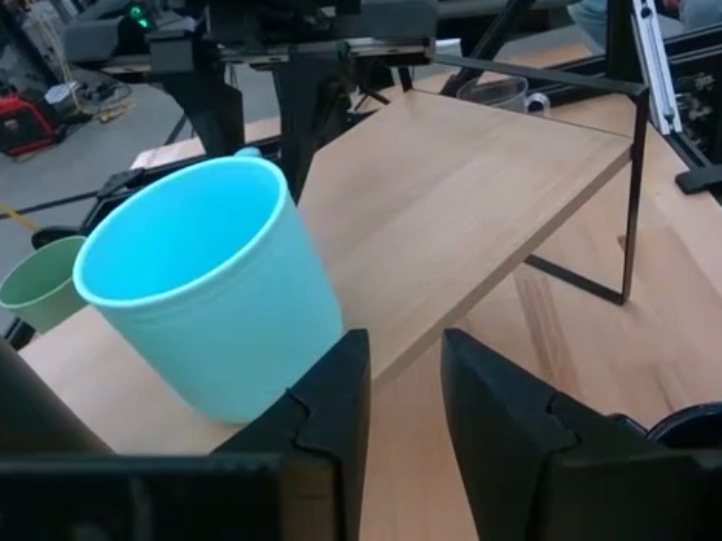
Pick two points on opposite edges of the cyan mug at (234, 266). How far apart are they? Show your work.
Real size ~ 7.8 cm
Opposite edges: (143, 356), (294, 207)
Size in pixels = sqrt((294 - 143)**2 + (356 - 207)**2) = 212 px
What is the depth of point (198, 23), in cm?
23.7
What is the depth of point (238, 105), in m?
0.279
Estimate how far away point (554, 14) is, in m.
0.721
